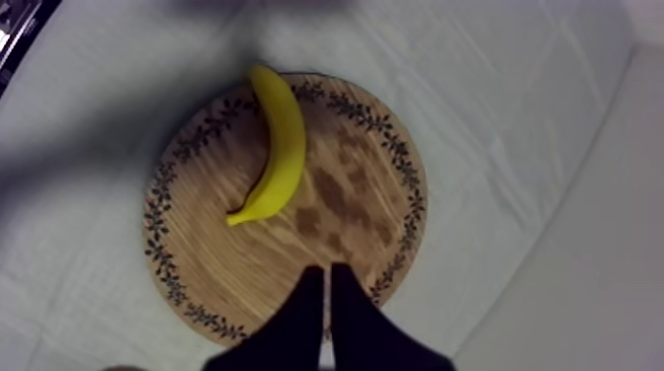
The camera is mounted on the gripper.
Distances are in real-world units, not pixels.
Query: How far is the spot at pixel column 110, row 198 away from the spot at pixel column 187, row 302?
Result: 12.8 centimeters
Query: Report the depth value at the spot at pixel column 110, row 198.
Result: 30.4 centimeters
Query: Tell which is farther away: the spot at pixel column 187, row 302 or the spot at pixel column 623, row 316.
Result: The spot at pixel column 623, row 316
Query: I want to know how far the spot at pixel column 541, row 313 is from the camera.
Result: 50.2 centimeters
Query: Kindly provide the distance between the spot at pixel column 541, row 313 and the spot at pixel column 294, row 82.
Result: 47.6 centimeters
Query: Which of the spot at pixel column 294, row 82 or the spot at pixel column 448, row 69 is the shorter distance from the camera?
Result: The spot at pixel column 294, row 82
